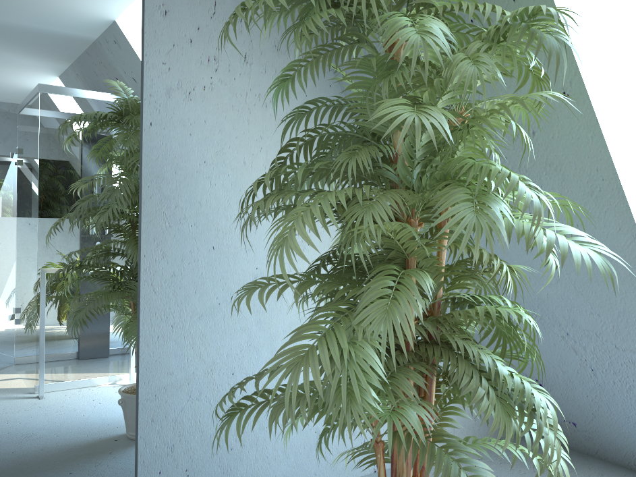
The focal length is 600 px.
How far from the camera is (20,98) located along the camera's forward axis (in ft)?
6.55

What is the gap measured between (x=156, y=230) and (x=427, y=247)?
3.97 feet

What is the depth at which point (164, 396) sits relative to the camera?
2282 millimetres

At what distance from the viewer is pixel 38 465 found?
206 centimetres

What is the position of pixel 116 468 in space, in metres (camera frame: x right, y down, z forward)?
(-0.74, 0.84, 2.21)

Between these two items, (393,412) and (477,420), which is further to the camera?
(477,420)

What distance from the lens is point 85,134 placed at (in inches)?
83.3

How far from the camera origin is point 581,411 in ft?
9.66

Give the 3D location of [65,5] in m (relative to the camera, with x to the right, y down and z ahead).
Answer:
(-0.87, -0.80, 2.07)

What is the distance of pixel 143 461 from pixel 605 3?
226 centimetres

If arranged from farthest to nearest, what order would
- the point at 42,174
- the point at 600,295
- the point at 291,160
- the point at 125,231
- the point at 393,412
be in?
the point at 600,295 > the point at 125,231 > the point at 42,174 > the point at 291,160 > the point at 393,412

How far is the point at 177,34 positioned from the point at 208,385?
1369 millimetres

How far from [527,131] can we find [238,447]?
1.67 metres

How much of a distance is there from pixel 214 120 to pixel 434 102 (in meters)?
1.19

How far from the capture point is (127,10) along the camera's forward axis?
2.18 metres

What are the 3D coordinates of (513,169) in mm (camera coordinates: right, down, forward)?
(747, -265, 2274)

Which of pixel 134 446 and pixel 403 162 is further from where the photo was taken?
pixel 134 446

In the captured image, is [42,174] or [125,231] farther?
[125,231]

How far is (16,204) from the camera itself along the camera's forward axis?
78.7 inches

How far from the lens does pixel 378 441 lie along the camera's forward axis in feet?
5.07

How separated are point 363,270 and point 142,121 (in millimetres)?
1098

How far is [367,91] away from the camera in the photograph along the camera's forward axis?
1.45 meters

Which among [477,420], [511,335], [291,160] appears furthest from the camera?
[477,420]
